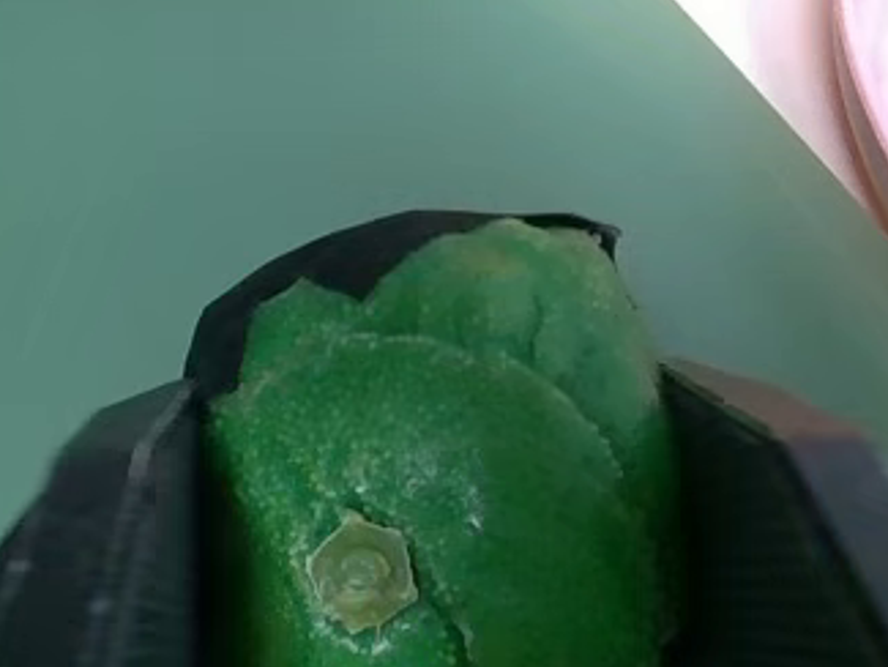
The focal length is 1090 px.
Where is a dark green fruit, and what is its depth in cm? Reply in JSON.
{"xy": [438, 518], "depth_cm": 8.2}
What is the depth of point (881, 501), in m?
0.071
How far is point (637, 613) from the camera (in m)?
0.083
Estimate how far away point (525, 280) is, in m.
0.092
